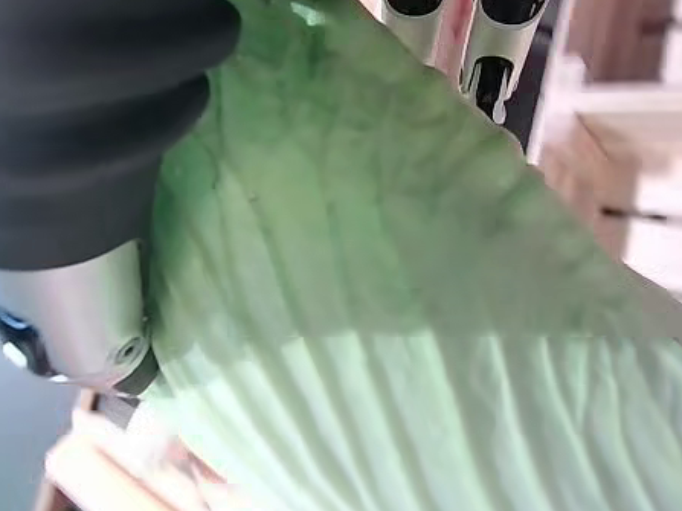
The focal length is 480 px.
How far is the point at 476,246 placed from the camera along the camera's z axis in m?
0.084

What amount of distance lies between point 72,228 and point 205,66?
30mm

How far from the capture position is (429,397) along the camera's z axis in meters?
0.083

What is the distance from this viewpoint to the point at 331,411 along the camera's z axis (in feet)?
0.282

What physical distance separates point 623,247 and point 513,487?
53.6 cm

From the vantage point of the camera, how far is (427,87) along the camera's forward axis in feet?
0.286

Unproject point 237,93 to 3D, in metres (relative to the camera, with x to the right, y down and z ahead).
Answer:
(-0.018, -0.028, 0.085)

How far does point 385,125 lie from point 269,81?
0.86 inches

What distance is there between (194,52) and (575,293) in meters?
0.069

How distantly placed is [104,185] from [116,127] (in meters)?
0.010

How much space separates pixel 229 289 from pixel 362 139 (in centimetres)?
3.6

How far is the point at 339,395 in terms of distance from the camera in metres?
0.086

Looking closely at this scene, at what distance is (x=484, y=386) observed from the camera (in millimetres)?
82

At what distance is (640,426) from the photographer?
76mm

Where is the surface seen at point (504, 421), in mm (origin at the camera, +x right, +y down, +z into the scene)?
(28, 28, 80)

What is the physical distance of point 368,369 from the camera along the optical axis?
0.278 ft

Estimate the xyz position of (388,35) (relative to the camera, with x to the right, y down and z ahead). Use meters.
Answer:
(0.009, -0.042, 0.091)

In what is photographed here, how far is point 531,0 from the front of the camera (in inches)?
4.36
